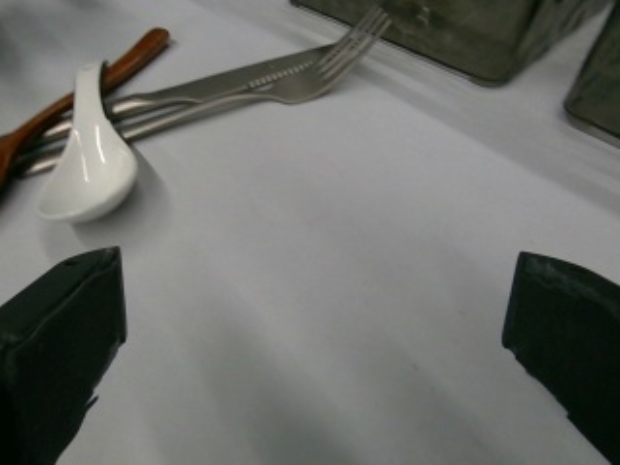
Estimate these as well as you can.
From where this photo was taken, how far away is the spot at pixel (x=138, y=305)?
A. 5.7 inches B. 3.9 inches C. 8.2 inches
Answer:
A. 5.7 inches
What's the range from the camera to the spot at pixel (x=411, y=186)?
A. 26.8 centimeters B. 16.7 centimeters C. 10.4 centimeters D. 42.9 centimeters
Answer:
B. 16.7 centimeters
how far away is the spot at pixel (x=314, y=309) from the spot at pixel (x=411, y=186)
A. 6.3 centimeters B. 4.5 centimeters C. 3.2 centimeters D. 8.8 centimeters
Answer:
A. 6.3 centimeters
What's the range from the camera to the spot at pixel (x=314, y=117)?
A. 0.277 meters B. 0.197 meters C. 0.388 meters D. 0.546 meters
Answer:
B. 0.197 meters
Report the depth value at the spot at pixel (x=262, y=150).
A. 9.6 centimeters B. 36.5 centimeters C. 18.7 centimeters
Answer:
C. 18.7 centimeters
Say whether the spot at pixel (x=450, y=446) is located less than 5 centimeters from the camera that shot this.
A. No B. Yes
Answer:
A. No
